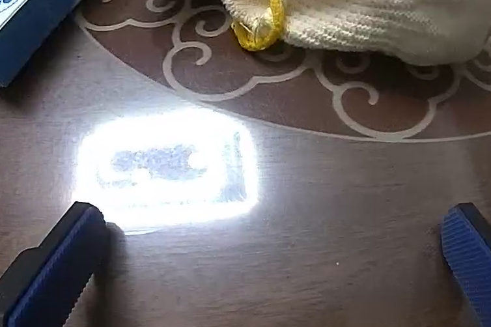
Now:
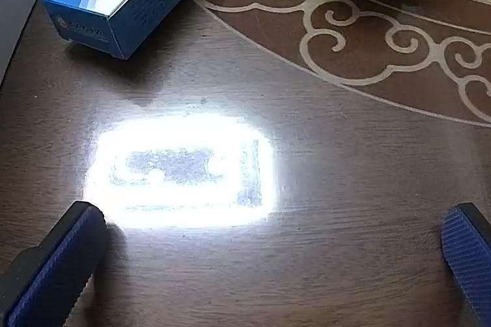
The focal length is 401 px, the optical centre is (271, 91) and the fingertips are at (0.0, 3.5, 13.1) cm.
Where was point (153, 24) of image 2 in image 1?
[29, 51]
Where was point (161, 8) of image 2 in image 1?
[36, 35]
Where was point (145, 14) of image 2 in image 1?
[18, 43]
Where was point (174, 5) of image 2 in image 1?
[51, 29]
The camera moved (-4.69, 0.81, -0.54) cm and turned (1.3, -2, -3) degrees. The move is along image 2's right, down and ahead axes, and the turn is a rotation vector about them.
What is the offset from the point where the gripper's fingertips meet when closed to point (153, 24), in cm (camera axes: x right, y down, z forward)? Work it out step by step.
Match in image 1: (29, 51)
Lens distortion: too large to triangulate
Estimated depth: about 15.4 cm
Right of the camera: about -4.7 cm
Down from the camera: about -2.7 cm
Offset = (right, down, depth) - fingertips = (-4.7, -2.7, 15.4) - (0.0, 3.5, 13.1) = (-4.7, -6.2, 2.3) cm
Would closing now pinch that exact spot? no
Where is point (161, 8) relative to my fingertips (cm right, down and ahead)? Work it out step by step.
Match in image 1: (36, 35)
Lens distortion: too large to triangulate
Estimated depth: about 15.5 cm
Right of the camera: about -4.4 cm
Down from the camera: about -3.4 cm
Offset = (right, down, depth) - fingertips = (-4.4, -3.4, 15.5) - (0.0, 3.5, 13.1) = (-4.4, -6.9, 2.4) cm
Would closing now pinch that exact spot? no
